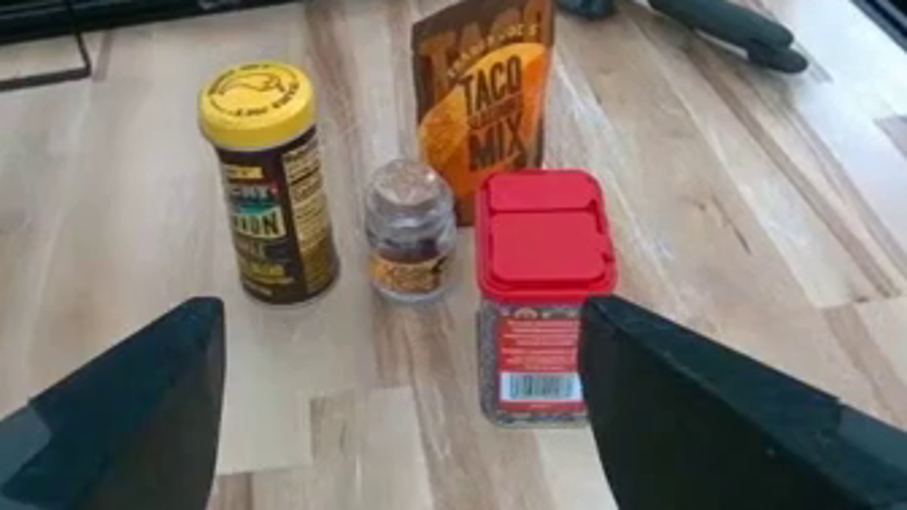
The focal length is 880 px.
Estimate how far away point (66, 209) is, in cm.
49.1
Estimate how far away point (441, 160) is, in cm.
40.8
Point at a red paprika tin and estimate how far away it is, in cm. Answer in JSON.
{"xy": [541, 233], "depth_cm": 31.8}
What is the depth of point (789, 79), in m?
0.50
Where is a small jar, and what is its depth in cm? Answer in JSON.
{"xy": [411, 201], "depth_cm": 37.4}
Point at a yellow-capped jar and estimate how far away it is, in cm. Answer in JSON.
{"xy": [255, 103], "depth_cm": 35.4}
